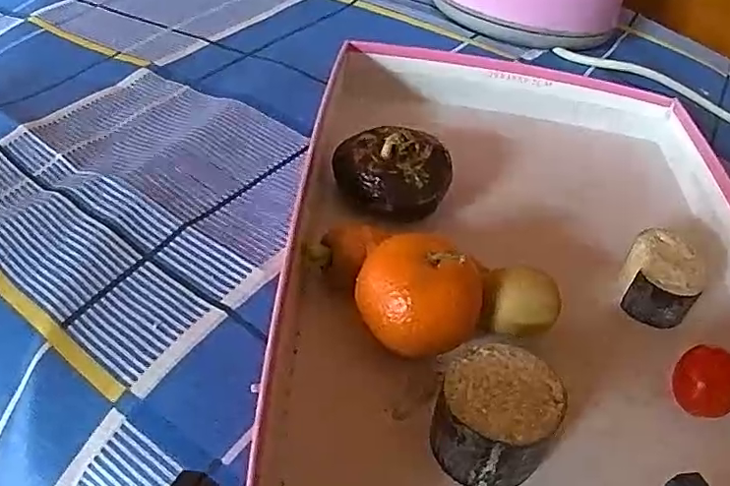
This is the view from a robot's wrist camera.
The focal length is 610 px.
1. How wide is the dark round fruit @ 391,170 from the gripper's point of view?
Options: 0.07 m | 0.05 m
0.05 m
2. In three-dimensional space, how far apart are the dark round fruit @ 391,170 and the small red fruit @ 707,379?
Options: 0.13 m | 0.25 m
0.13 m
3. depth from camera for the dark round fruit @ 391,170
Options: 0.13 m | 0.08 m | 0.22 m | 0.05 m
0.22 m
